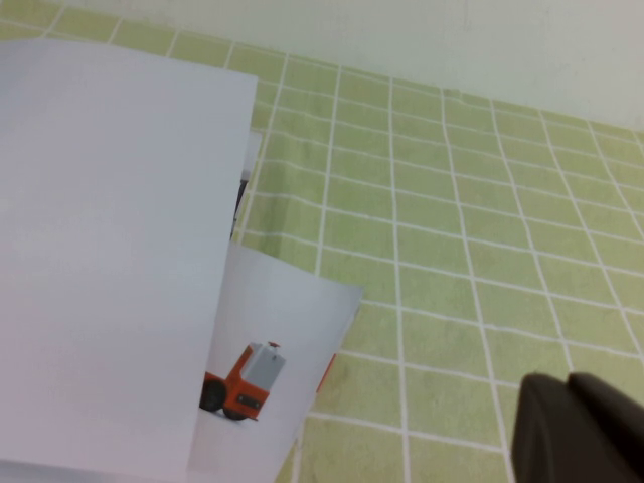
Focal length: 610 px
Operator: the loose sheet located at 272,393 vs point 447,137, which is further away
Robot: The farther one is point 447,137.
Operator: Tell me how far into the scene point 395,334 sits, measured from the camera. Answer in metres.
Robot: The camera is 0.324 m from point 395,334.
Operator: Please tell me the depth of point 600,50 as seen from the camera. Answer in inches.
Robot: About 20.3 in.
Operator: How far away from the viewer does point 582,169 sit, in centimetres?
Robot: The camera is 49.9 cm from point 582,169.
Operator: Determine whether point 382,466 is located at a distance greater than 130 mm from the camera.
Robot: Yes.
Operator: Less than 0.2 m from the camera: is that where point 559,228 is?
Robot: No.
